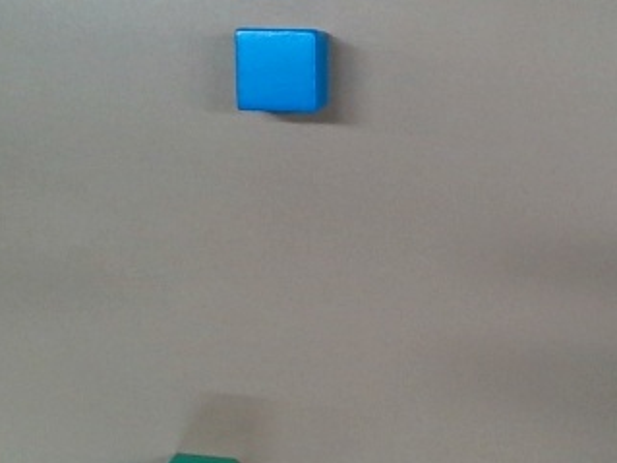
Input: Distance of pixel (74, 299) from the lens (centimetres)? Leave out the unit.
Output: 57.4
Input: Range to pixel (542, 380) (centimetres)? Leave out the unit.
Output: 52.8
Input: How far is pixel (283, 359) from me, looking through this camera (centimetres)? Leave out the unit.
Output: 55.8
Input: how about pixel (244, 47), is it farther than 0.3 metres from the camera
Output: Yes
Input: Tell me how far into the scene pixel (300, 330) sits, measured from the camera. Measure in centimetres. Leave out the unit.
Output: 55.0
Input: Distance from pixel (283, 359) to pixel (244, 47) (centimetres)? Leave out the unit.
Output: 22.6
